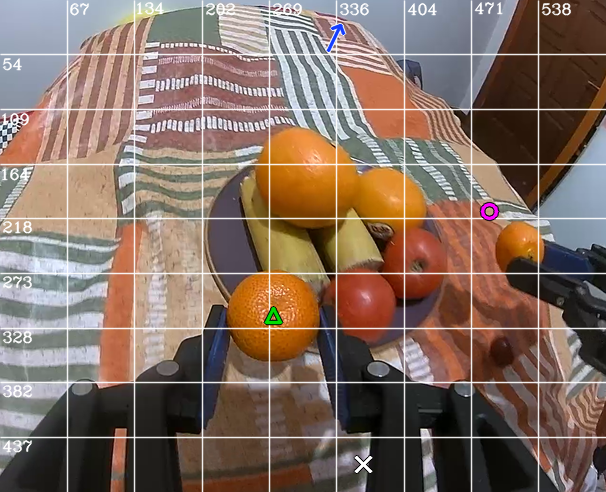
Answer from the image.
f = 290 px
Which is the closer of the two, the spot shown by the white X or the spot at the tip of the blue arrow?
spot shown by the white X
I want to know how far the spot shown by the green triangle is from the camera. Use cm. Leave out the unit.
10.1
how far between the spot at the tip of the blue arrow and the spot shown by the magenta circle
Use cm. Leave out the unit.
48.4
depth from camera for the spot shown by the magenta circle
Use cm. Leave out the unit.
29.9
